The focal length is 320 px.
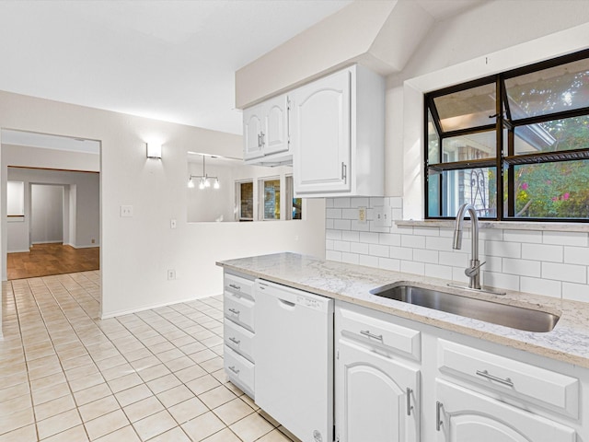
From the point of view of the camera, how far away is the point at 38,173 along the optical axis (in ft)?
28.2

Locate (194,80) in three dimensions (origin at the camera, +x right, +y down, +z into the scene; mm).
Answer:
(-898, -1262, 2908)

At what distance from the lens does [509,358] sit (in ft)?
3.29

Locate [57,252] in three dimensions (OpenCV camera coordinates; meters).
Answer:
(-6.17, 0.83, 8.41)

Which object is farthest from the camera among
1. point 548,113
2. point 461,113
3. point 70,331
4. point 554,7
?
point 70,331

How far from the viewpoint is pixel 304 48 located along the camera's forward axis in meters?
2.14

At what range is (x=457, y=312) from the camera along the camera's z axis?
63.7 inches

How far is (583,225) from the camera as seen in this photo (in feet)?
4.55

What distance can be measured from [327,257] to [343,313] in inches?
39.9

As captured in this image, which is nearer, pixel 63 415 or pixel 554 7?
pixel 554 7

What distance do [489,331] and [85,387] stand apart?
2.57m

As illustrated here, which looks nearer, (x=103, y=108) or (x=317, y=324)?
(x=317, y=324)

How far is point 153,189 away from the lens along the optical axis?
401cm

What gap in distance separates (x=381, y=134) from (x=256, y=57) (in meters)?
1.19

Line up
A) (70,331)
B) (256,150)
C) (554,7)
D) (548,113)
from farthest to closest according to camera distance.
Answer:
(70,331) > (256,150) > (548,113) > (554,7)

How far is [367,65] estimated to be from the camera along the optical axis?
76.5 inches

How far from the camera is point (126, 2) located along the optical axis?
1826 millimetres

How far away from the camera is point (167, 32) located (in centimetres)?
214

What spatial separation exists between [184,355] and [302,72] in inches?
95.6

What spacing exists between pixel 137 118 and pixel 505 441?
4.28m

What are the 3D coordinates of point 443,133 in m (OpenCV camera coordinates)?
(0.99, -0.58, 2.15)

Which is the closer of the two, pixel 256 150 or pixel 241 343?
pixel 241 343

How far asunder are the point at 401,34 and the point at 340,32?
35 centimetres
